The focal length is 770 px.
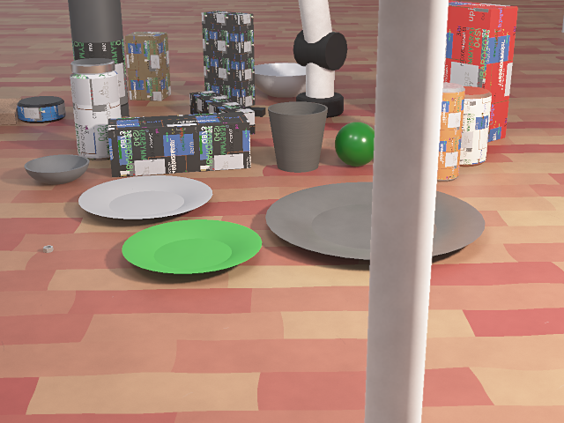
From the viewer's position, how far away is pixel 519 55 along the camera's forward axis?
7.077 feet

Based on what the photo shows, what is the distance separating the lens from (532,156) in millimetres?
1217

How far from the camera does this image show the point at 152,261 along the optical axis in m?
0.831

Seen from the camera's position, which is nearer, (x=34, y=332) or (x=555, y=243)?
(x=34, y=332)

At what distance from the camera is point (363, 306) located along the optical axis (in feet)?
2.442

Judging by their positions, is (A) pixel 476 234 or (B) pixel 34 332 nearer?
(B) pixel 34 332

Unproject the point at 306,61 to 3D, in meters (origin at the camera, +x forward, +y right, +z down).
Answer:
(1.456, 0.046, -0.283)

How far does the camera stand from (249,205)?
1.013 m

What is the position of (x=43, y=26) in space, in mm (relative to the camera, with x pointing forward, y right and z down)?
(2785, -851, -659)

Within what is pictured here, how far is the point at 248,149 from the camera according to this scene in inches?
45.53

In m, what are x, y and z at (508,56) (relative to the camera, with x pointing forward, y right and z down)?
(1.268, 0.374, -0.255)

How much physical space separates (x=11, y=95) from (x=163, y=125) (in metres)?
0.698

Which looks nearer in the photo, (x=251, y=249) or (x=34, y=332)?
(x=34, y=332)

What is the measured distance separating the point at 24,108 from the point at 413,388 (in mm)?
1222

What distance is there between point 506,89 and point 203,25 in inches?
24.10

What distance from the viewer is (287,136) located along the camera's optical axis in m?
1.121

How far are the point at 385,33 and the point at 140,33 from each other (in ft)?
4.525

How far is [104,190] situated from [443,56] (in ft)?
2.571

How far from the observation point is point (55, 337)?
0.695 metres

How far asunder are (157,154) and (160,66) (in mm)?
519

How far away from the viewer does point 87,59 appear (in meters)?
1.202
